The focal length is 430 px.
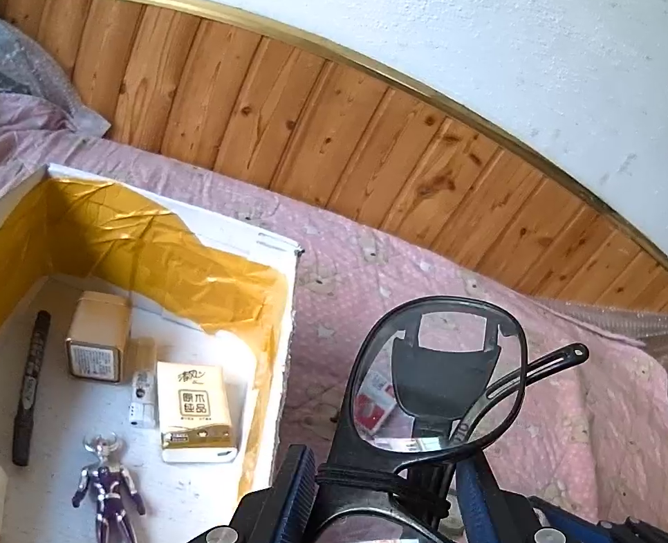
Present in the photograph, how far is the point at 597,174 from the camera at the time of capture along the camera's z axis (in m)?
0.59

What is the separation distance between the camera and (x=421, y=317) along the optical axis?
139mm

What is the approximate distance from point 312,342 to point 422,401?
1.003ft

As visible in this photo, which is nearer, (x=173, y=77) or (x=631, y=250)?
(x=173, y=77)

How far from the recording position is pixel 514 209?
2.083 feet

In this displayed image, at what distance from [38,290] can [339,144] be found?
0.43m

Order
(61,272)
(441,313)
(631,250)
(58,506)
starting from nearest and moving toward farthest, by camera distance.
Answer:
(441,313), (58,506), (61,272), (631,250)

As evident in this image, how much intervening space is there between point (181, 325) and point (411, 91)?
41.6cm

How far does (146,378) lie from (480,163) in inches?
20.58

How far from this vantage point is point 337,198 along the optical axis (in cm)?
64.1

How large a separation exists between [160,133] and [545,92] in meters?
0.56

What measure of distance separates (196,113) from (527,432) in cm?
60.8

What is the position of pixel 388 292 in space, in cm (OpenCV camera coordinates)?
(6.9, 2.6, 54.4)

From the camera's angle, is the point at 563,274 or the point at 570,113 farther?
the point at 563,274

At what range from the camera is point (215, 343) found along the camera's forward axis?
368 millimetres

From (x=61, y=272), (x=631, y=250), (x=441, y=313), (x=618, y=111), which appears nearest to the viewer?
(x=441, y=313)

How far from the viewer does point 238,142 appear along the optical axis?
0.59 m

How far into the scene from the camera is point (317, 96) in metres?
0.55

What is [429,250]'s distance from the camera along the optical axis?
0.67 meters

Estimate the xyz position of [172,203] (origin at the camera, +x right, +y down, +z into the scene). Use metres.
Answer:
(-0.120, -0.054, 0.301)

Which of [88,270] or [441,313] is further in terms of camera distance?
[88,270]

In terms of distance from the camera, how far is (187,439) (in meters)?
0.26

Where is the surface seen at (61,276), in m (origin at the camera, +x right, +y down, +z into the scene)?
(-0.248, -0.007, 0.334)
